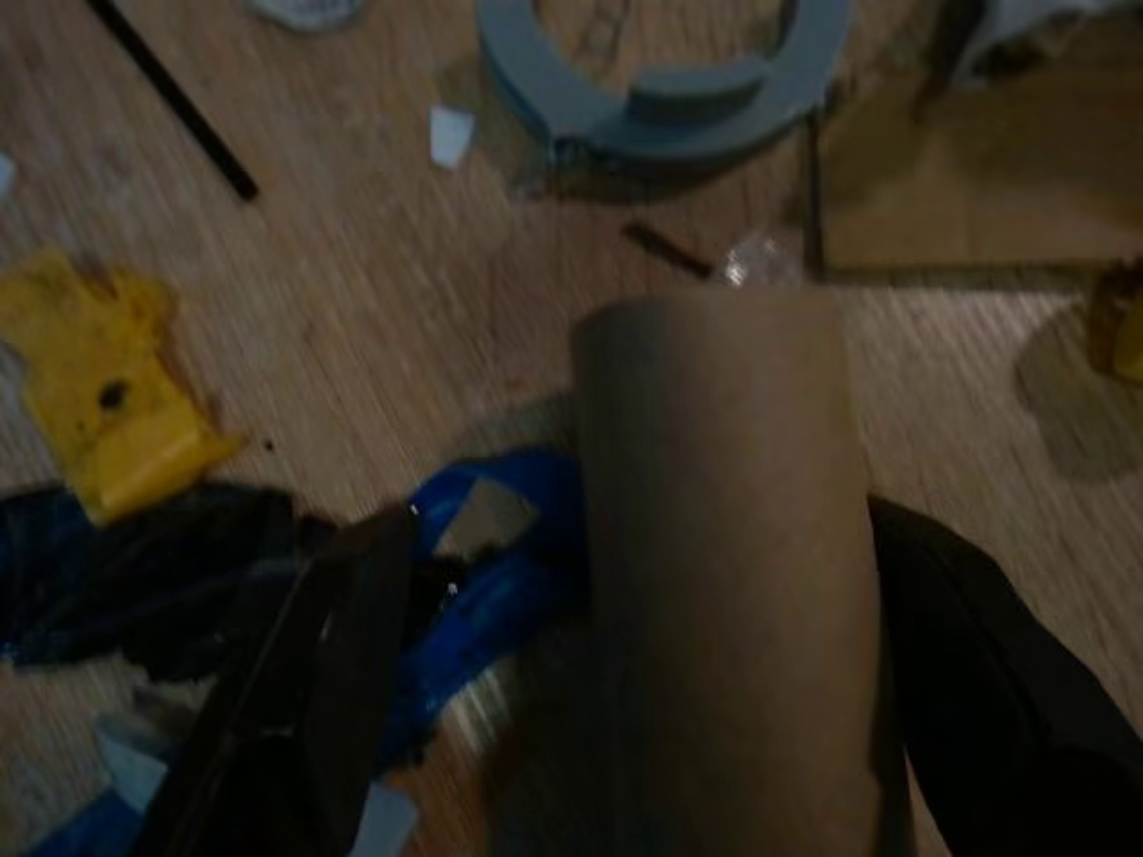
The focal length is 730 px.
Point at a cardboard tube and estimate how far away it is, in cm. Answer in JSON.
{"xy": [752, 740], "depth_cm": 7.6}
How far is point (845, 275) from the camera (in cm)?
12.7
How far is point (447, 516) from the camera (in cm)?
11.9
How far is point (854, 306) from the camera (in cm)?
12.5
